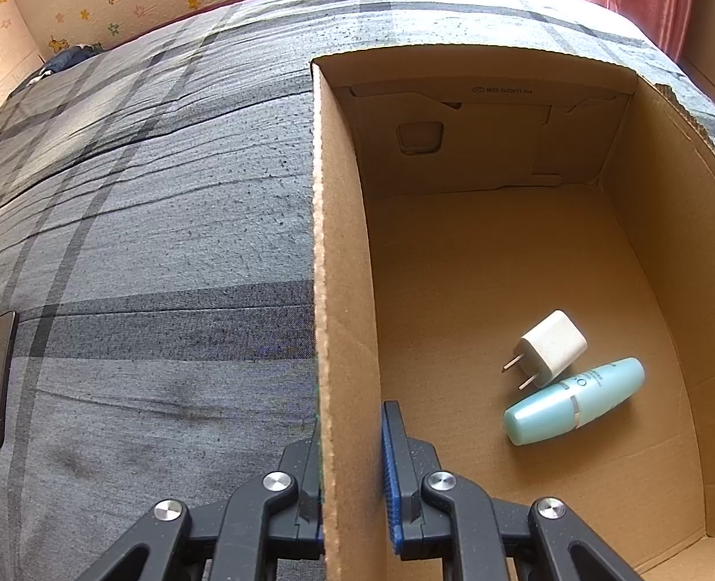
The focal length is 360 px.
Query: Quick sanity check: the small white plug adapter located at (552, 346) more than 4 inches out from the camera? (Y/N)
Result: Y
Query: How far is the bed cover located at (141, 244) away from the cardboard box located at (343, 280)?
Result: about 9.8 inches
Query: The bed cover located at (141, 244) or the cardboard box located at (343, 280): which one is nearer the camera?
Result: the cardboard box
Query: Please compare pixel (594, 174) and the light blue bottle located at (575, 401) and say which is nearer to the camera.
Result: the light blue bottle located at (575, 401)
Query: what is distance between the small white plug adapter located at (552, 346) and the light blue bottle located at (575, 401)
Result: about 1.2 inches
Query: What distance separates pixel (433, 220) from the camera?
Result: about 9.3 inches
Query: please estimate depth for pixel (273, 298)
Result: about 8.7 inches
